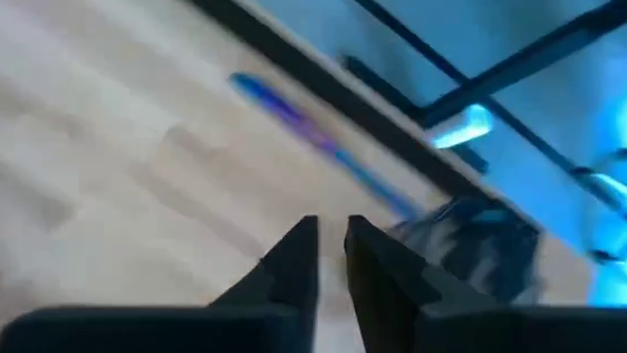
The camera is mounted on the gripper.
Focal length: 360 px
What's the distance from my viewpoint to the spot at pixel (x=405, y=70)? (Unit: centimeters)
About 149.6 cm.

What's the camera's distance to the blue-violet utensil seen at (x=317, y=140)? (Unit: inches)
About 12.4 in.

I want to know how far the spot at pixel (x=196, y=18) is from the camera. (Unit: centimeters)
About 29.6 cm.

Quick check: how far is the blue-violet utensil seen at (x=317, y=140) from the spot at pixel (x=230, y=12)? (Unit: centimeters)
About 13.1 cm.

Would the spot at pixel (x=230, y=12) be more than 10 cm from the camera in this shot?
Yes.

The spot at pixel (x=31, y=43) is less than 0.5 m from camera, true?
Yes.

